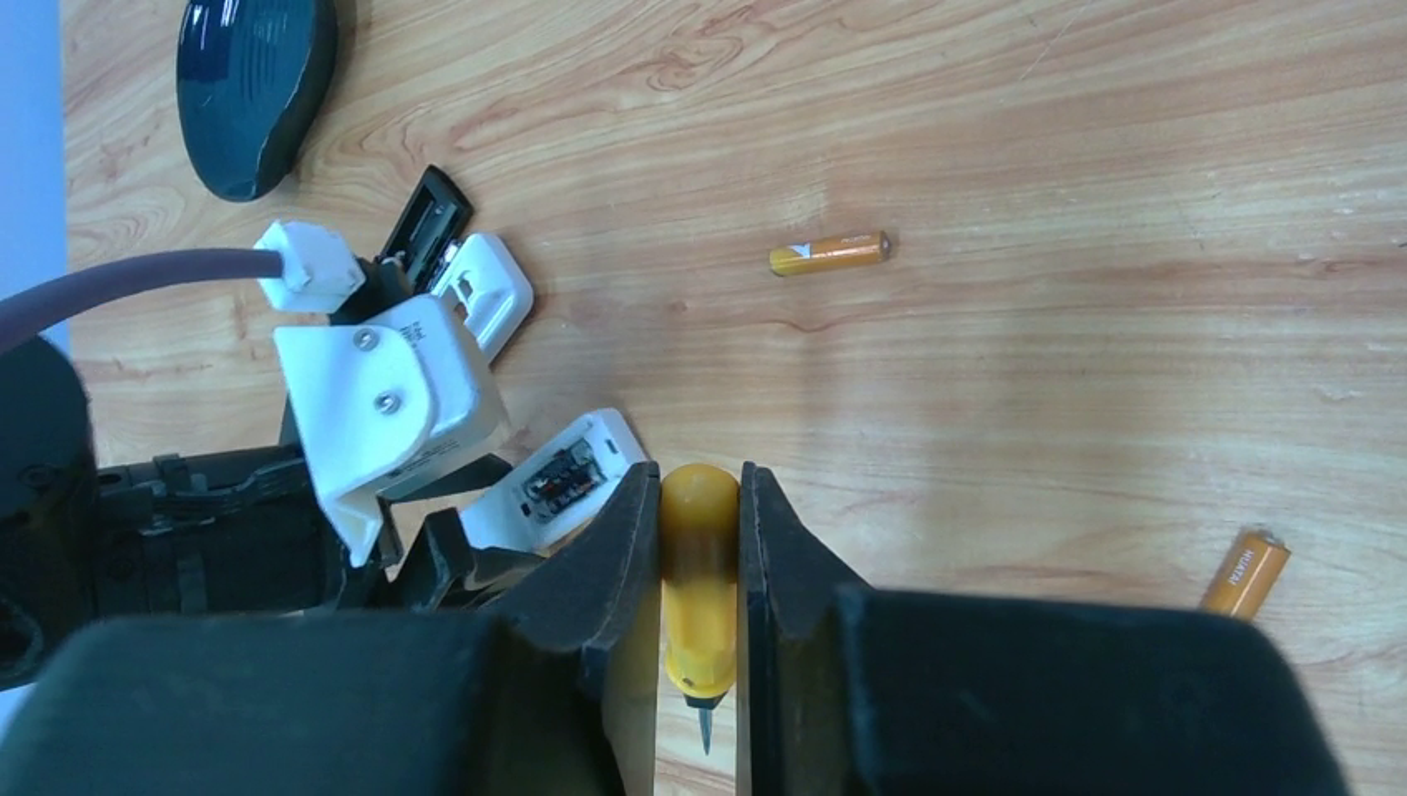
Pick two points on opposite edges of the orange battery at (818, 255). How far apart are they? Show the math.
Real span: about 4.3 cm
Edge pixels: (770, 262), (890, 245)
Span in the image = sqrt((890 - 770)^2 + (262 - 245)^2) = 121 px
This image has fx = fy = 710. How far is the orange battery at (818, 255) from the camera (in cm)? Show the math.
Depth = focal length * real span / span in the image = 710 * 4.3 / 121 = 25.2 cm
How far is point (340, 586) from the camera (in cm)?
22.8
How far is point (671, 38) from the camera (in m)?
0.297
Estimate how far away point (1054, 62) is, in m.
0.220
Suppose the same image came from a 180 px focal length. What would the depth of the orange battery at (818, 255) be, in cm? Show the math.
Depth = focal length * real span / span in the image = 180 * 4.3 / 121 = 6.4 cm
